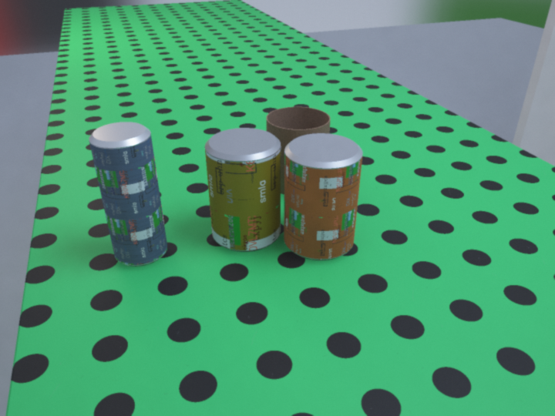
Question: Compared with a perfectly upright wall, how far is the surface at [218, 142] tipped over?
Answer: 90 deg

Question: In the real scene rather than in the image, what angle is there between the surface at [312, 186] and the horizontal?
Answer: 90 deg

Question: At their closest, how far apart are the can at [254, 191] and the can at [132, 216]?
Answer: 4.8 centimetres

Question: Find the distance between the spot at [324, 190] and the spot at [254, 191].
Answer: 6.7 centimetres

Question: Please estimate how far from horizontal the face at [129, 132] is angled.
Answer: 0 deg

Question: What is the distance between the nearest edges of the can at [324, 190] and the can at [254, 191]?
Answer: 0.5 centimetres

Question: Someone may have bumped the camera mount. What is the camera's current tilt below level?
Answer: 31 deg

